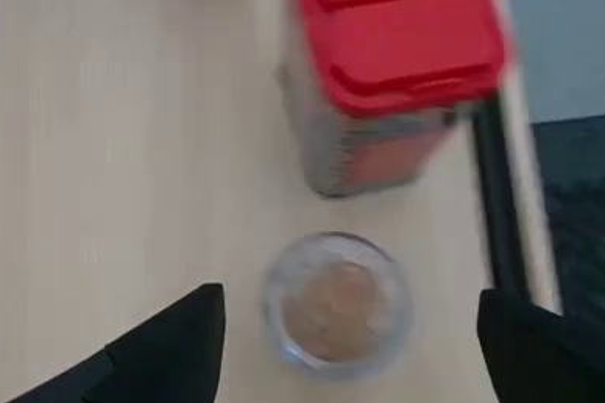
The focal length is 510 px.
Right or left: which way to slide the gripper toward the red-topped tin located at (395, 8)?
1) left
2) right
2
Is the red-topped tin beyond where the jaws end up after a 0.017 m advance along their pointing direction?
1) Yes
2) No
1
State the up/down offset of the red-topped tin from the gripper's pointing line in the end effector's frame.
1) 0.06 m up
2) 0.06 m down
1
